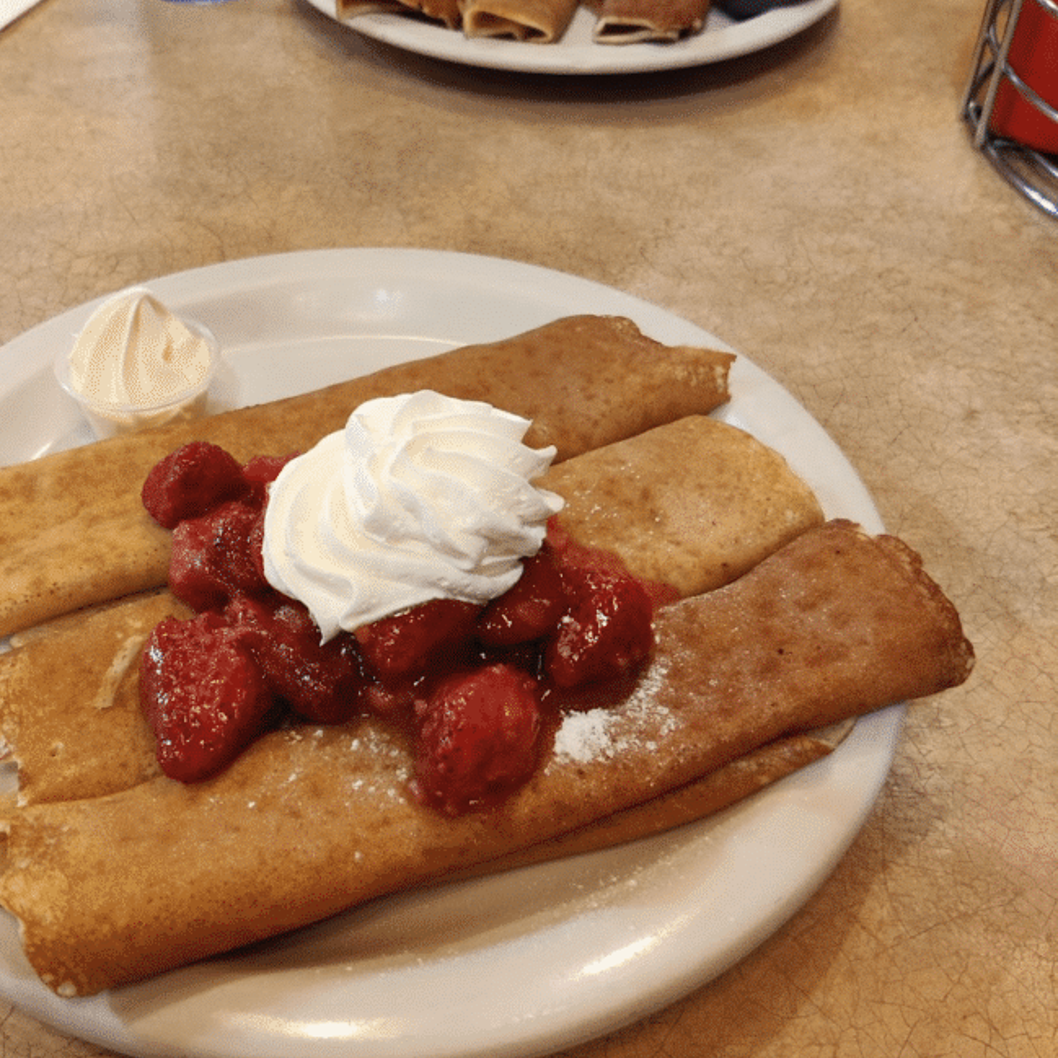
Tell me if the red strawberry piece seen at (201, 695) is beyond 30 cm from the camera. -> Yes
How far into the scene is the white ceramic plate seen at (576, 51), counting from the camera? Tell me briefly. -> Depth: 66.6 cm.
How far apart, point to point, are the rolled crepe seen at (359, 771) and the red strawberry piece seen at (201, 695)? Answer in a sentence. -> It comes to 4.3 cm.
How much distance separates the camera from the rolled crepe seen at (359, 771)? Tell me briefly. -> 40.7 cm from the camera.
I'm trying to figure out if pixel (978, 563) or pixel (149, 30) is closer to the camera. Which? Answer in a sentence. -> Pixel (978, 563) is the nearer one.
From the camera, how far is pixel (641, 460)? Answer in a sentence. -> The camera is 48.0 cm from pixel (641, 460).
